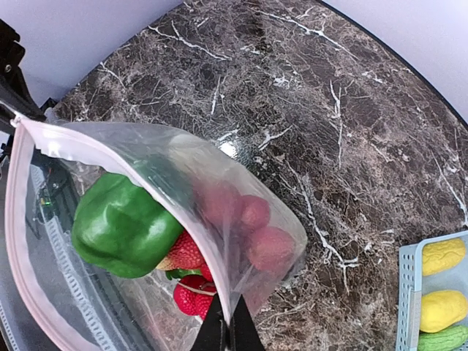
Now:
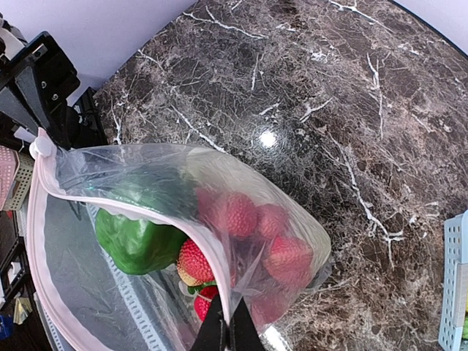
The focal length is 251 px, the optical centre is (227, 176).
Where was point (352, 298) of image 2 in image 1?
[308, 321]
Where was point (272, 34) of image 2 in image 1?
[236, 55]
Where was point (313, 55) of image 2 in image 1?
[275, 81]
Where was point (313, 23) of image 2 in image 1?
[278, 46]
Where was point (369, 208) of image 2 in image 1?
[325, 236]
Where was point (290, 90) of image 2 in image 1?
[250, 116]
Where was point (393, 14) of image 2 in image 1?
[359, 41]
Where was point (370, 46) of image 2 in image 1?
[334, 73]
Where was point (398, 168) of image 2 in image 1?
[355, 197]
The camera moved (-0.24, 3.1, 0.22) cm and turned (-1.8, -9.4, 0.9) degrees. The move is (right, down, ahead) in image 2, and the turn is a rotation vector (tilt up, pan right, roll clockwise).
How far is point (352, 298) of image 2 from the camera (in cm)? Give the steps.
In image 1: (308, 321)
Lens distortion: too large to triangulate
Depth ~ 30.0 cm
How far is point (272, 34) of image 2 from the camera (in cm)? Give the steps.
In image 1: (236, 55)
Lens distortion: too large to triangulate
Depth ~ 45.3 cm
